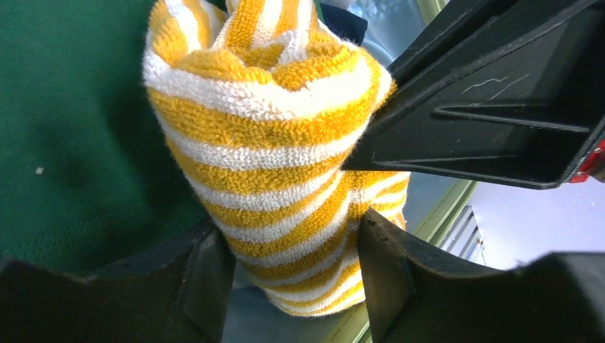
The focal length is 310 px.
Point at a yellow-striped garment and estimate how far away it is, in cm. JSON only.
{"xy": [267, 91], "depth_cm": 6.7}
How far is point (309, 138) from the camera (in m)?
0.07
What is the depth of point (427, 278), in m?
0.07
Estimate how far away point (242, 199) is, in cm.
8.2
